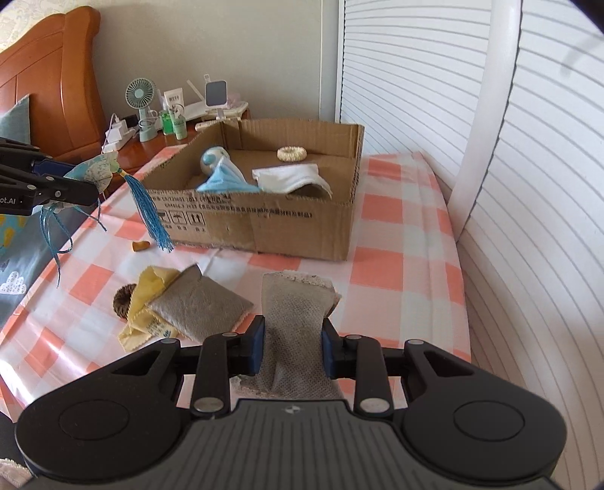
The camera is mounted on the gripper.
What is the distance between the camera and point (238, 218) in inches? It's about 11.1 inches away.
What is the distance between the camera and point (428, 241) in inches? It's about 12.7 inches away.
What is the distance between the camera and point (328, 128) in inches? It's about 16.9 inches away.
What is the distance between the camera and point (495, 222) in inches? It's about 11.6 inches away.
What is the distance between the camera and point (484, 388) in inches? It's about 2.1 inches away.
What is the distance between the camera and point (62, 284) in inches? It's about 11.6 inches away.
Give me the depth of point (333, 126). (Unit: inches) Its depth is about 16.8 inches.
